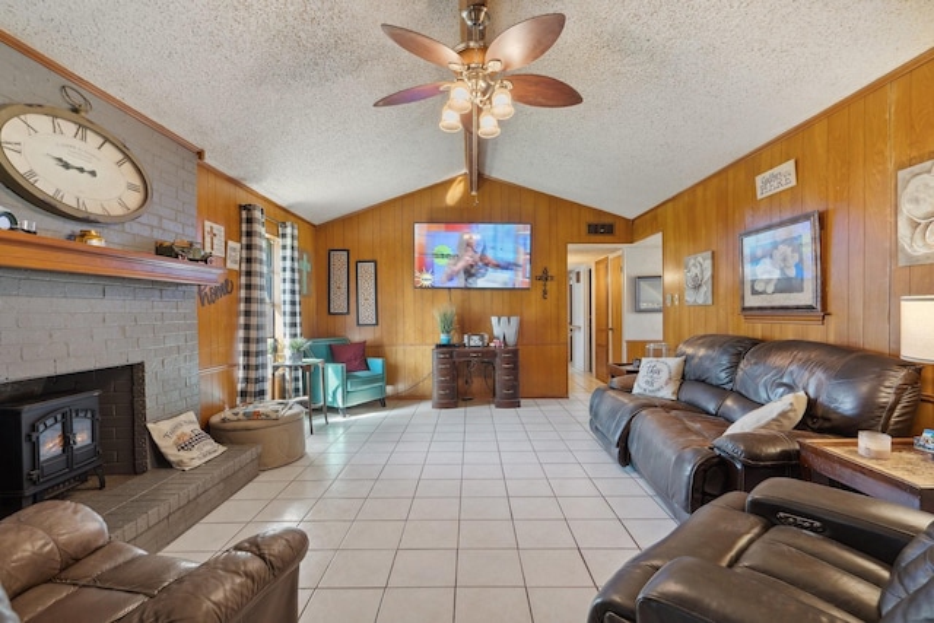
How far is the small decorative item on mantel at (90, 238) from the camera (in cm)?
205.7
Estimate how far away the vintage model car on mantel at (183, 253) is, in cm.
263.6
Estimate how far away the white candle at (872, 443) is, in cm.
171.8
